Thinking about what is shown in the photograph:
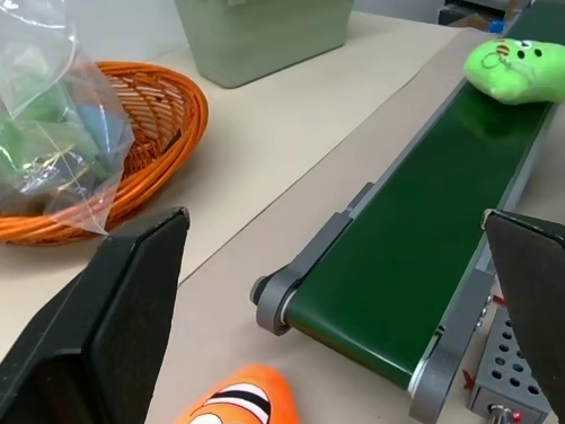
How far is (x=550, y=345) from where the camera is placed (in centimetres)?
7.7

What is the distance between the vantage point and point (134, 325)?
0.235 feet

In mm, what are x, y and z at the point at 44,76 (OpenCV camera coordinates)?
(-181, -104, 339)

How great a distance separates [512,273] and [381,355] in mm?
146

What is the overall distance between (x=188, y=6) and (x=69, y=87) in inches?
9.73

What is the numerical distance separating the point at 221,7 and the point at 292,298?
1.349 ft

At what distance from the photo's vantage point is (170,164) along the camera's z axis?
37.7 cm

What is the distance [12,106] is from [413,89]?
1.452ft

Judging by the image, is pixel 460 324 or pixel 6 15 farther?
pixel 6 15

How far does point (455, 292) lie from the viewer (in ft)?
0.788

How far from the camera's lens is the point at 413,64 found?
621 mm

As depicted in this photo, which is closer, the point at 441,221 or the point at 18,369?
the point at 18,369

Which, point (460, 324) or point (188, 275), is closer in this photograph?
point (460, 324)

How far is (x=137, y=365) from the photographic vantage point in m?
0.073

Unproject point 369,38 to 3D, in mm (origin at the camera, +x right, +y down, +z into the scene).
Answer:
(140, -280, 703)

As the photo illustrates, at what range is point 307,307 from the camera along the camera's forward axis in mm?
249

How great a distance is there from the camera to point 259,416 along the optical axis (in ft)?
0.756

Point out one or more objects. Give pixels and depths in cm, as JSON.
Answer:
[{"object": "toy", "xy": [524, 69], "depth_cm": 31.0}, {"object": "belt", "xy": [411, 262], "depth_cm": 25.9}]
